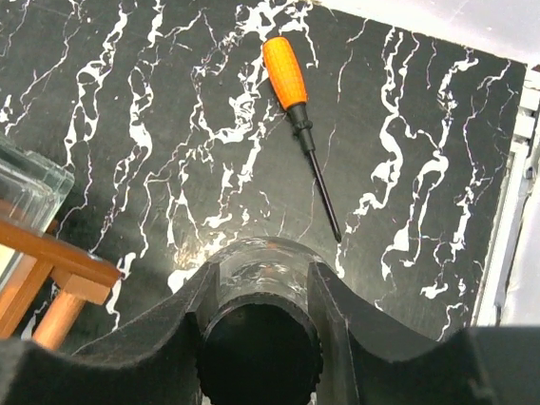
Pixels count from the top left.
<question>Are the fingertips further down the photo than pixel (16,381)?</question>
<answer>no</answer>
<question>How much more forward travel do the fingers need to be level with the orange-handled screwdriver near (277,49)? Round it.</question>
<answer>10 inches</answer>
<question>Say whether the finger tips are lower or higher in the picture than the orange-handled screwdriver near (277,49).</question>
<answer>lower</answer>
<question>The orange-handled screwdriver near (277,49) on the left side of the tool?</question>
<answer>no</answer>
